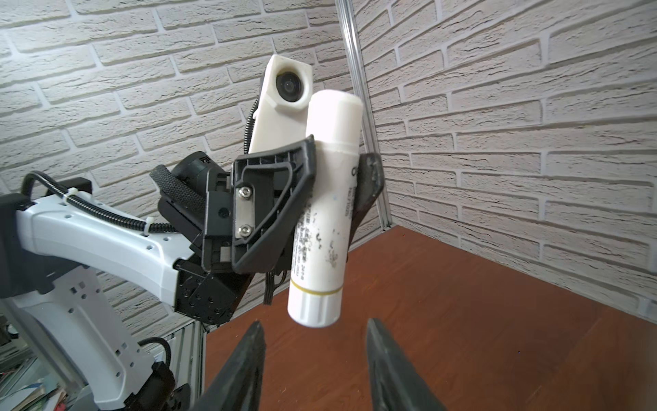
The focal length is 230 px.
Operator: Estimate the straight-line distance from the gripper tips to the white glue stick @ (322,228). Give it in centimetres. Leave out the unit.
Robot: 4.0
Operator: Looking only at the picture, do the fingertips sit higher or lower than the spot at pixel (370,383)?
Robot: higher
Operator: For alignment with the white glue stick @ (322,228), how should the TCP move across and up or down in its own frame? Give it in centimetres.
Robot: right 0.4, up 3.7
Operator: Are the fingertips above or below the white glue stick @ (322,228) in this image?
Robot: below
